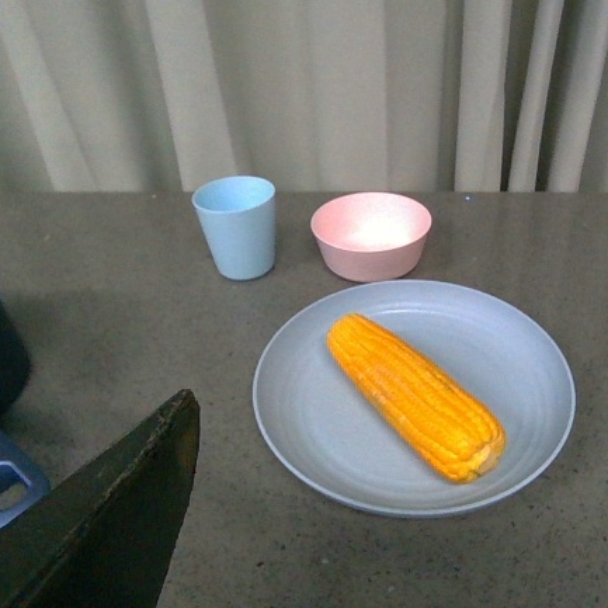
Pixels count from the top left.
the plate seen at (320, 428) side relative to gripper (left/right) = left
claw tip to the corn distance = 25 cm
forward reach from the gripper tips to the plate = 20 cm
